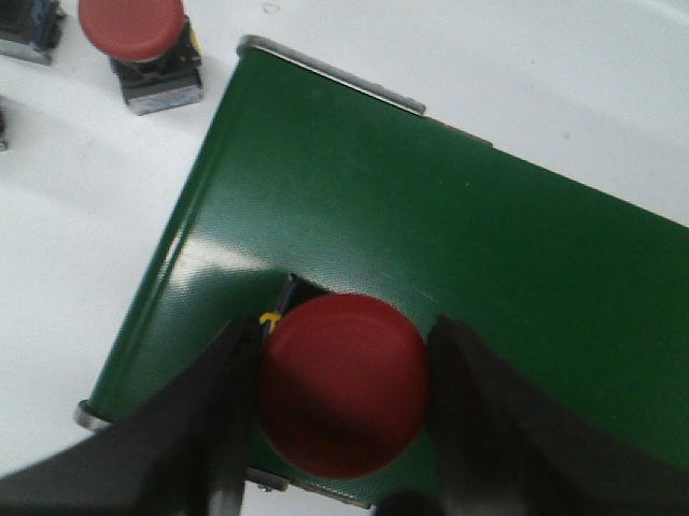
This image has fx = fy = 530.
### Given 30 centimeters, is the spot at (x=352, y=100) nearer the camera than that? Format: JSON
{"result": true}

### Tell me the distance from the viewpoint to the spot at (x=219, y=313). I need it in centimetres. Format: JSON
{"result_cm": 20}

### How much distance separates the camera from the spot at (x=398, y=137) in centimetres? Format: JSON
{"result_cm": 22}

